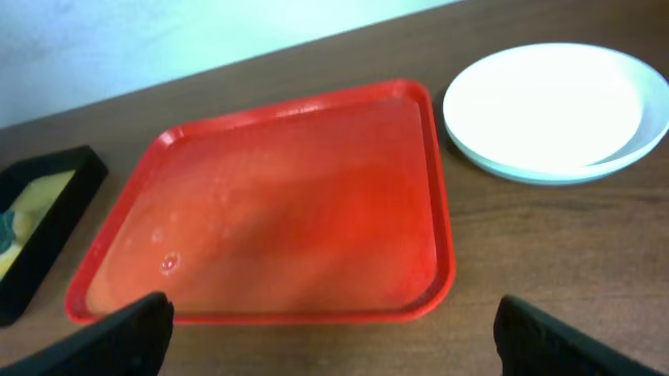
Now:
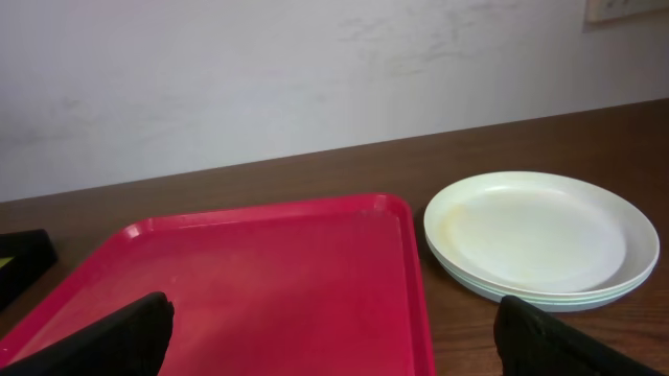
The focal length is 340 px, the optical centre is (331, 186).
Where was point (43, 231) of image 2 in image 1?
[88, 147]
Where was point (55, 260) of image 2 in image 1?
[107, 172]
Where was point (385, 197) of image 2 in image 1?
[403, 83]
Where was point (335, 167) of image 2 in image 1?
[349, 53]
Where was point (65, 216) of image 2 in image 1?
[98, 129]
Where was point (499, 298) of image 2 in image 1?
[511, 176]
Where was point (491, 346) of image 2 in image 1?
[501, 217]
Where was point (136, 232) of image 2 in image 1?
[170, 139]
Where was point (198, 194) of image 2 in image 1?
[217, 95]
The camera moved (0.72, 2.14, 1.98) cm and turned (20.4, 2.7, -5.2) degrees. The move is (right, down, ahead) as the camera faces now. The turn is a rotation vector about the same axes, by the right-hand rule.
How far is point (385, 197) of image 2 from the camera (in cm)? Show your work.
Match in image 1: (403, 83)
Lens distortion: small
Without the rotation = (403, 83) rotated by (-20.4, -2.7, 5.2) degrees = (387, 213)
Disparity in y = 213 − 197 = 16 px
Pixels from centre = 213 − 186 = 27 px
Depth = (focal length × move down − pixels from centre × move ahead) ÷ disparity = (340 × 2.14 − 27 × 1.98) ÷ 16 = (727.6 − 53.46) ÷ 16 = 674.14 ÷ 16 = 42.1 cm
